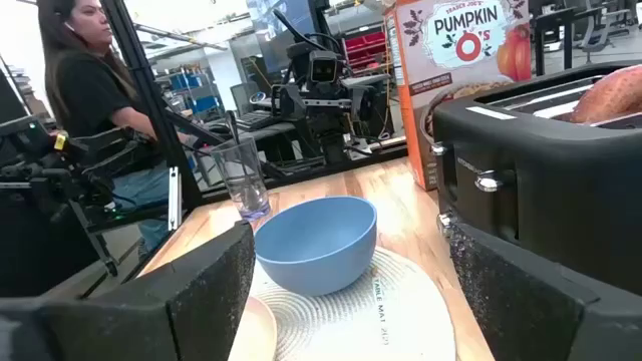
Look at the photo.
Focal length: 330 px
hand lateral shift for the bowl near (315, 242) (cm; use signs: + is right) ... -2.1
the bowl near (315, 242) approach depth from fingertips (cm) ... 28.5
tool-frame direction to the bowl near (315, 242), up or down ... down
